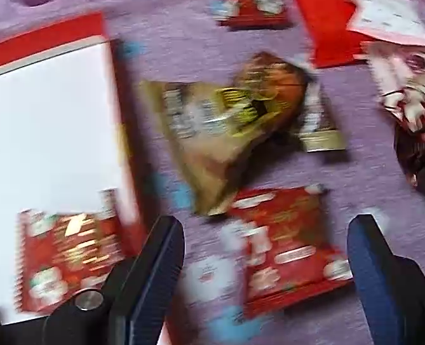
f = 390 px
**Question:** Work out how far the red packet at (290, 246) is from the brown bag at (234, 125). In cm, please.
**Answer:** 6.5 cm

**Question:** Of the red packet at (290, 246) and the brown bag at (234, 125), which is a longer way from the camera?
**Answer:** The brown bag

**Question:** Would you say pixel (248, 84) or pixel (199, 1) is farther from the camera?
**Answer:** Pixel (199, 1)

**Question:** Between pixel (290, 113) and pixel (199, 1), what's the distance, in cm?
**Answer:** 16.0 cm

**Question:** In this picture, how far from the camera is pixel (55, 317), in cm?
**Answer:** 7.7 cm

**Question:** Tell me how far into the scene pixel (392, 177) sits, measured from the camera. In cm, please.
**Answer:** 19.5 cm

